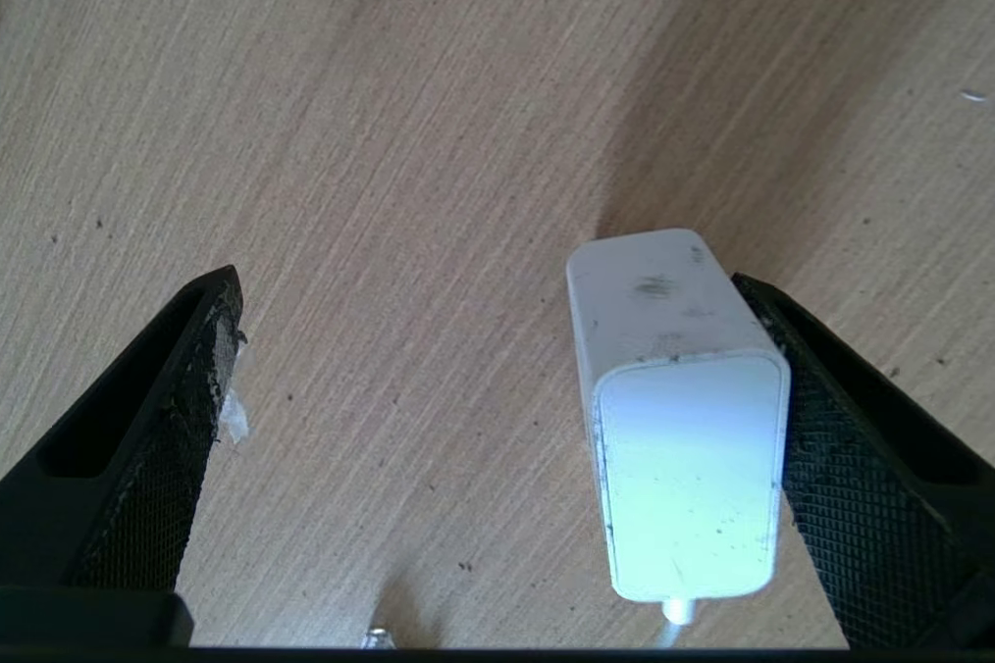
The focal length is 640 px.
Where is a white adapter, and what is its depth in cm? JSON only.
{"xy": [684, 372], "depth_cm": 9.4}
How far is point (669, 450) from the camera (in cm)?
9.9
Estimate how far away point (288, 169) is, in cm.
15.5
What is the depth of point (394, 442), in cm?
16.3
